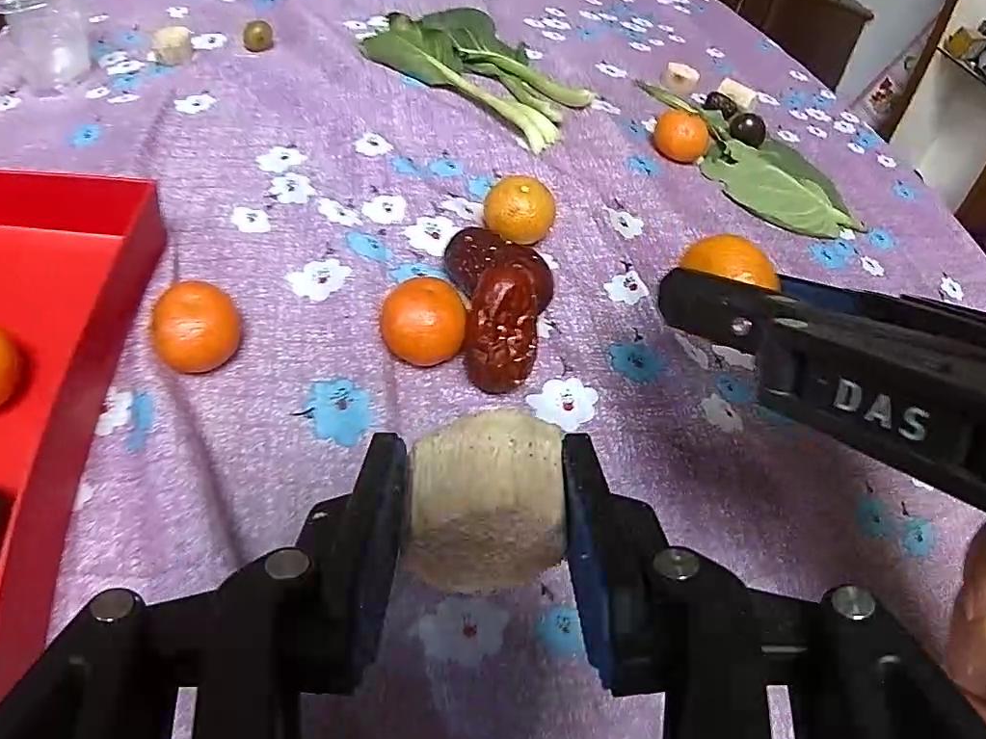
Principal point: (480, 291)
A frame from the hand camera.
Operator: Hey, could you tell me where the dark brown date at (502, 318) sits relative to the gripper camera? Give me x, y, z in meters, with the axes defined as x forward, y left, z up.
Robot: (0.206, -0.007, -0.008)
